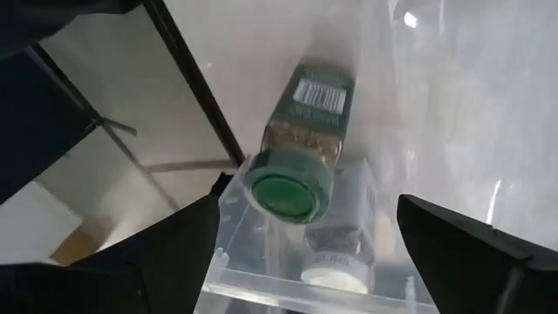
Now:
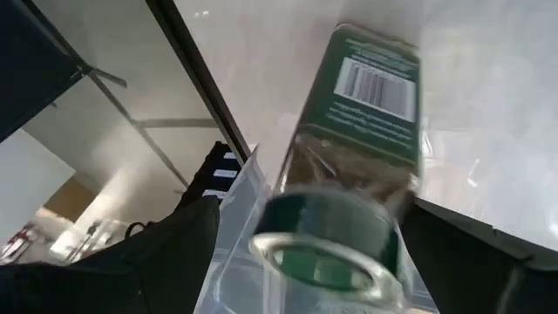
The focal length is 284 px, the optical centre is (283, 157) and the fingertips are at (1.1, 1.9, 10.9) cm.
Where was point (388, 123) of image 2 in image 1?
[326, 114]
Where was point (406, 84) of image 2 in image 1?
[340, 92]
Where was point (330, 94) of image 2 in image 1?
[290, 100]
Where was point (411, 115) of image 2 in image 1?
[341, 109]
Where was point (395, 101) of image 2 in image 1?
[331, 102]
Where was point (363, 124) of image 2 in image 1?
[309, 115]
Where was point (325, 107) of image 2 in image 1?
[287, 106]
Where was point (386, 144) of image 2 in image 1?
[323, 125]
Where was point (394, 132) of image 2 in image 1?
[329, 118]
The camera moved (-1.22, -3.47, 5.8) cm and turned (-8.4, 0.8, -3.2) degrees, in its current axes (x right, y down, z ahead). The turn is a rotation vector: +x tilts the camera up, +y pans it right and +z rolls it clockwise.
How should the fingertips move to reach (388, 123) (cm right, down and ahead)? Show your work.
Same point in image 1: (326, 114)
Lens distortion: small
Corrected for the turn = (326, 114) rotated by (8.4, -0.8, 3.2) degrees = (327, 73)
Shift in x = 327 - 388 = -61 px
Pixels from centre = 327 - 283 = 44 px
Depth = (focal length × move right - pixels from centre × move ahead) / shift = (284 × (-1.22) - 44 × 5.8) / (-61) = (-346.48 - 255.2) / (-61) = -601.68 / (-61) = 9.9 cm
Right of the camera = (x - centre x) × depth / focal length = (388 - 283) × 9.9 / 284 = 3.7 cm
Down from the camera = (y - centre y) × depth / focal length = (123 - 157) × 9.9 / 284 = -1.2 cm
From the fingertips = (right, down, depth) - fingertips = (3.7, -1.2, 9.9) - (1.1, 1.9, 10.9) = (2.6, -3.1, -1.0) cm
Between the fingers? no
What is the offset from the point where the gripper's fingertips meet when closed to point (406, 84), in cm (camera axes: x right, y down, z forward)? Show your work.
Same point in image 1: (340, 92)
Lens distortion: small
Corrected for the turn = (340, 92) rotated by (8.4, -0.8, 3.2) degrees = (343, 50)
Shift in x = 343 - 406 = -63 px
Pixels from centre = 343 - 283 = 60 px
Depth = (focal length × move right - pixels from centre × move ahead) / shift = (284 × (-1.22) - 60 × 5.8) / (-63) = (-346.48 - 348) / (-63) = -694.48 / (-63) = 11.0 cm
Right of the camera = (x - centre x) × depth / focal length = (406 - 283) × 11.0 / 284 = 4.8 cm
Down from the camera = (y - centre y) × depth / focal length = (84 - 157) × 11.0 / 284 = -2.8 cm
From the fingertips = (right, down, depth) - fingertips = (4.8, -2.8, 11.0) - (1.1, 1.9, 10.9) = (3.7, -4.7, 0.1) cm
Between the fingers? no
